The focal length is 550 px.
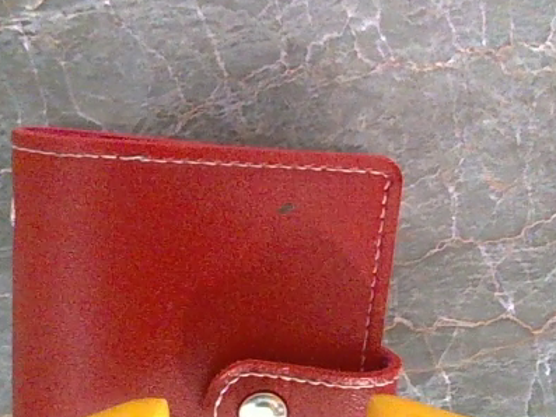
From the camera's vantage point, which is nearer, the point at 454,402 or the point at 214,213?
the point at 214,213

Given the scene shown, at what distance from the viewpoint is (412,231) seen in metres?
0.123

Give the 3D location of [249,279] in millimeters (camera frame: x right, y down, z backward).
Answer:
(-5, 13, -103)

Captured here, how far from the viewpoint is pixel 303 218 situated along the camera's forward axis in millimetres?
101

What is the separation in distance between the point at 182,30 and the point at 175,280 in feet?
0.167

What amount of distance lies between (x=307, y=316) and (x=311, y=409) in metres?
0.018

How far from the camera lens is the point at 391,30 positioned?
0.374 feet

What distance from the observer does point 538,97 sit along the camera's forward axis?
0.118 meters

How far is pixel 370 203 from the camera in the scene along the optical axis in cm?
10.1

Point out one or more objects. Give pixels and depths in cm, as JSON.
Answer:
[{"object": "card holder", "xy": [189, 290], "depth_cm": 10.3}]

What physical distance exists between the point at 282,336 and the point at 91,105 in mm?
62

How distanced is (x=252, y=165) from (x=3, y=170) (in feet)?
0.186

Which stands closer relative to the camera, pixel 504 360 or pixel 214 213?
pixel 214 213

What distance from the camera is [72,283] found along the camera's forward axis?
10.3 centimetres

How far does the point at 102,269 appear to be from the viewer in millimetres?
103

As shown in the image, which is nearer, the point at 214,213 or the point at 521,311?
the point at 214,213

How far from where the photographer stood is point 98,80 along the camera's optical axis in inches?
4.45

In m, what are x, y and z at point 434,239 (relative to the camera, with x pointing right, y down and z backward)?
(0.035, 0.007, -0.123)
